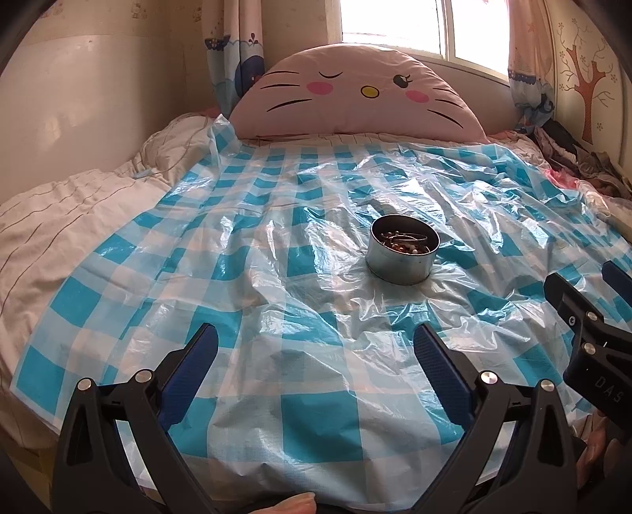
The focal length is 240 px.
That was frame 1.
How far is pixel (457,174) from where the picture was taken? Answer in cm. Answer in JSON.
{"estimate_cm": 59.8}
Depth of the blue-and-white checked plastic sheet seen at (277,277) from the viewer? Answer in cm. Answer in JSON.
{"estimate_cm": 29.7}
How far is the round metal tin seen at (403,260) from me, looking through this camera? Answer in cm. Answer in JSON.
{"estimate_cm": 27.8}
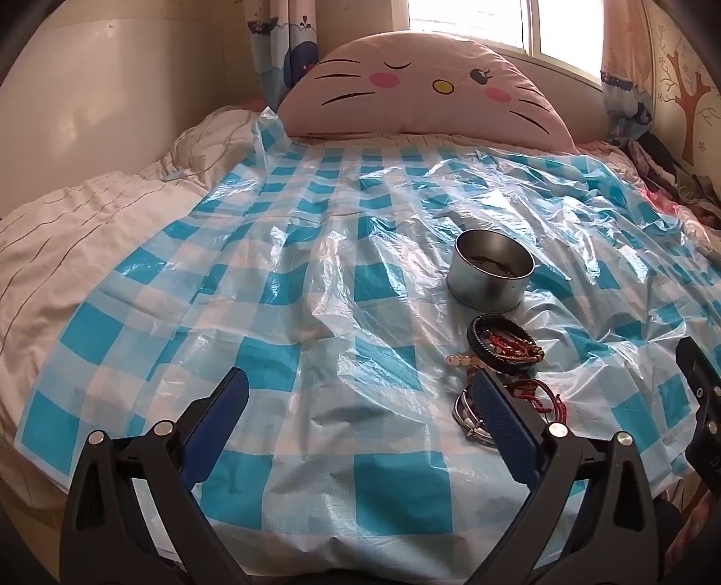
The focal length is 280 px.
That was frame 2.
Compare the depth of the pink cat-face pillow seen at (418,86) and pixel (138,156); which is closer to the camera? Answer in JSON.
{"estimate": "pixel (138,156)"}
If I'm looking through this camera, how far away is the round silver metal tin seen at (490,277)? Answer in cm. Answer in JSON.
{"estimate_cm": 25.1}
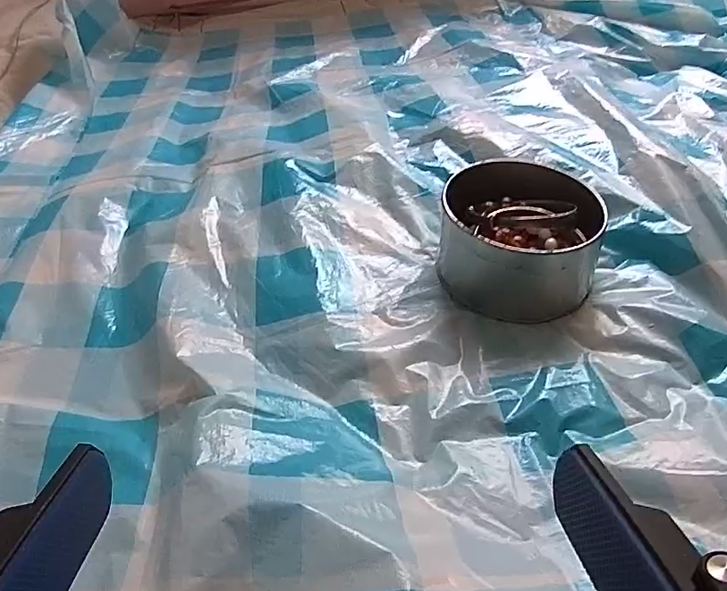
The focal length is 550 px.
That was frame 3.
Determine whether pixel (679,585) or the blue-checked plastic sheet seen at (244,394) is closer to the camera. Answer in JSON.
{"estimate": "pixel (679,585)"}
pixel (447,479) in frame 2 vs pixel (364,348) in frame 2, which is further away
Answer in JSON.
{"estimate": "pixel (364,348) in frame 2"}
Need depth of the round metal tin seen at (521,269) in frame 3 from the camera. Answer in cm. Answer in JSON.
{"estimate_cm": 27.6}
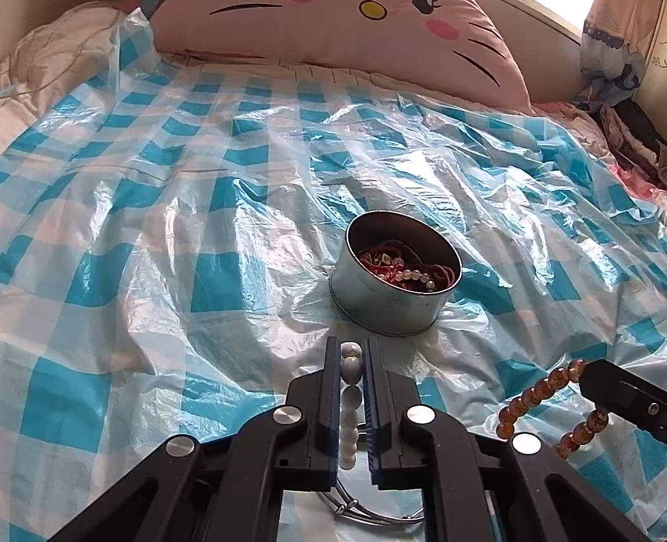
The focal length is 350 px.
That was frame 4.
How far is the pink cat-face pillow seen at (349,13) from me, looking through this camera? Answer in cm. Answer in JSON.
{"estimate_cm": 69.2}
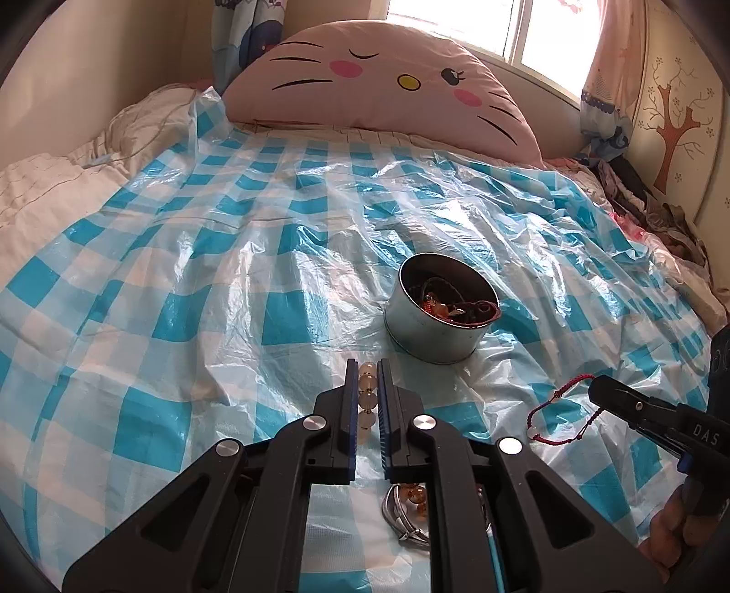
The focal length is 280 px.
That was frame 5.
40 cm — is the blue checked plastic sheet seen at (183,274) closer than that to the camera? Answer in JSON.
{"estimate": true}
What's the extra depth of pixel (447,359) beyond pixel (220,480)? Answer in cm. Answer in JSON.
{"estimate_cm": 17.9}
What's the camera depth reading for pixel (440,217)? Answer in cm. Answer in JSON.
{"estimate_cm": 41.1}
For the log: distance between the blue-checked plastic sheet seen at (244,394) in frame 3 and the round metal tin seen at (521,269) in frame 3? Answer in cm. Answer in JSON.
{"estimate_cm": 15.1}
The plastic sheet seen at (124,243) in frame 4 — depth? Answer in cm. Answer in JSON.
{"estimate_cm": 24.2}
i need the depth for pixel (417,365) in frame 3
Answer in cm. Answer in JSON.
{"estimate_cm": 26.7}
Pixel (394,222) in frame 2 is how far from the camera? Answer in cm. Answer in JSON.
{"estimate_cm": 39.6}
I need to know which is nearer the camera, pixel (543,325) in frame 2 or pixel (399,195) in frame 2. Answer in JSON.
{"estimate": "pixel (543,325) in frame 2"}
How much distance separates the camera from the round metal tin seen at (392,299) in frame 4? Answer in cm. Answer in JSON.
{"estimate_cm": 23.4}
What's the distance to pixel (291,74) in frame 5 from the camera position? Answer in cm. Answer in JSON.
{"estimate_cm": 61.2}
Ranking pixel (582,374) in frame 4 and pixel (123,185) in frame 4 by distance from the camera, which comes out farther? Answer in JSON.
{"estimate": "pixel (123,185) in frame 4"}
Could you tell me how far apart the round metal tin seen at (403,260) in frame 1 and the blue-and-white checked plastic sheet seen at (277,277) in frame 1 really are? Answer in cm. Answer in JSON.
{"estimate_cm": 15.5}
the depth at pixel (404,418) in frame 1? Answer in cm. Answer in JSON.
{"estimate_cm": 13.8}
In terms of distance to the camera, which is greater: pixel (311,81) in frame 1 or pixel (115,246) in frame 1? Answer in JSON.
{"estimate": "pixel (311,81) in frame 1"}
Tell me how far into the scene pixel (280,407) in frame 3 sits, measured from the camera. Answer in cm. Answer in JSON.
{"estimate_cm": 23.9}
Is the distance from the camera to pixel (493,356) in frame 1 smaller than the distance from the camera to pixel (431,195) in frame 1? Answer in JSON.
{"estimate": true}
